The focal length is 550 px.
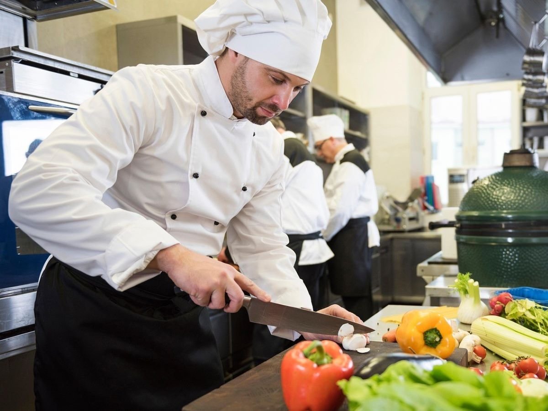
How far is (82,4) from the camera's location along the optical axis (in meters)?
2.34

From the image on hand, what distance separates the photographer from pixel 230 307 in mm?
1135

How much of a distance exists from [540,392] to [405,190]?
600 centimetres

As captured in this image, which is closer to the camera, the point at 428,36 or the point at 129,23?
the point at 428,36

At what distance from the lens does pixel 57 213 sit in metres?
1.08

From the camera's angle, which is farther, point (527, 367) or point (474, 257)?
point (474, 257)

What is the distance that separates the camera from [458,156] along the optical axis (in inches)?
279

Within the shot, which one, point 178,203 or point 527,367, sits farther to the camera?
point 178,203

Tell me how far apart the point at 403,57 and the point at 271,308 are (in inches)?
230

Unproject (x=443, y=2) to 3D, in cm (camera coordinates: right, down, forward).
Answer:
(54, -64, 172)

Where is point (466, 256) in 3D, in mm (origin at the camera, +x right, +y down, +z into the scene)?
(754, 202, 2145)

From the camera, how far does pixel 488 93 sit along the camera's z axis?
268 inches

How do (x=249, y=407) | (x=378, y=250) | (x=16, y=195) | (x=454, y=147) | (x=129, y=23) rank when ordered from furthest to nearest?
1. (x=454, y=147)
2. (x=378, y=250)
3. (x=129, y=23)
4. (x=16, y=195)
5. (x=249, y=407)

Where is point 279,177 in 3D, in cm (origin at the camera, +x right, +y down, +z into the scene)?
(2, -9, 169)

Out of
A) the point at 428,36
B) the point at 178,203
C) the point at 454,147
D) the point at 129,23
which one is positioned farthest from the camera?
the point at 454,147

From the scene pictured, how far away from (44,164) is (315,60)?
0.74 metres

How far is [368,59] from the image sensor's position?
6684 mm

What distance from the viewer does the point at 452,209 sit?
3344 millimetres

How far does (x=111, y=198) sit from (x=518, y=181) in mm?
1513

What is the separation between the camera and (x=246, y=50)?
1388 mm

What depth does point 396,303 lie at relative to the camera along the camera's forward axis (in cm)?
582

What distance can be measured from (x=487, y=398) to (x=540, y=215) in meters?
1.54

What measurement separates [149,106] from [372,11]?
19.5ft
